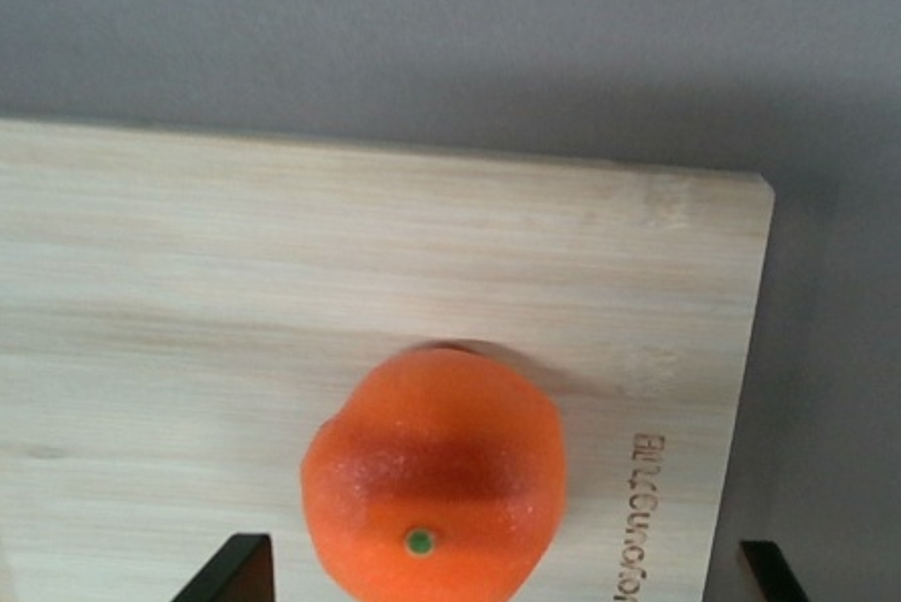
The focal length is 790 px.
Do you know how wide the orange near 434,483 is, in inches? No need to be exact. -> ~3 in
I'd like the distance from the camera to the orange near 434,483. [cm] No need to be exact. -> ~20 cm
